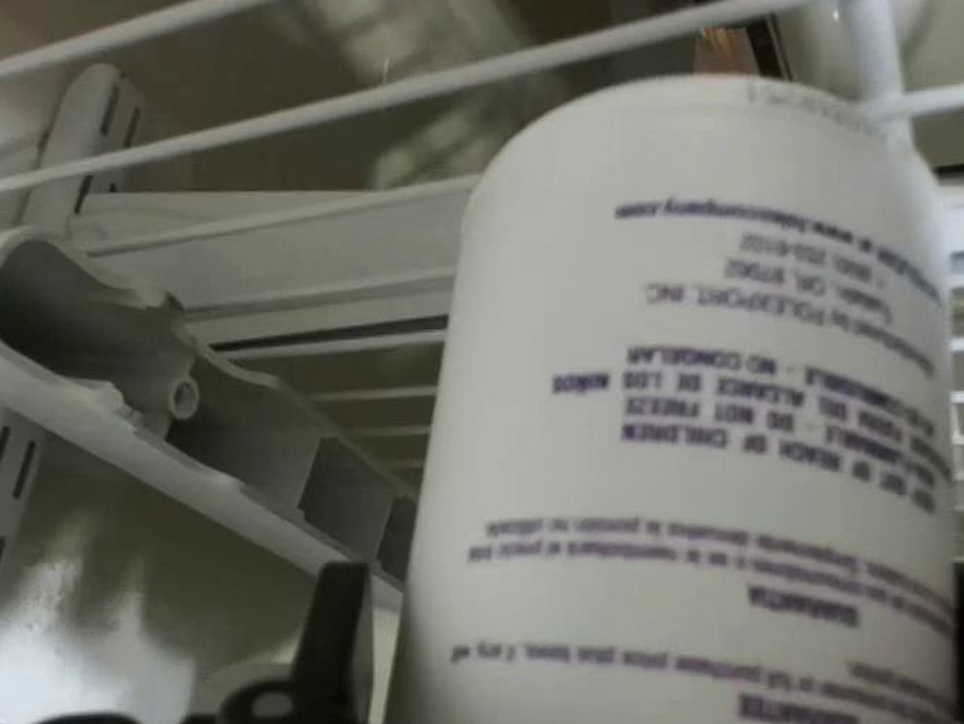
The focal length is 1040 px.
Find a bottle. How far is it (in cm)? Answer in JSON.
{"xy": [695, 418], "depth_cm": 12.6}
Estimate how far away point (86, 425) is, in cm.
25.3
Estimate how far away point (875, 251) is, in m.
0.140
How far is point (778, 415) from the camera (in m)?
0.127
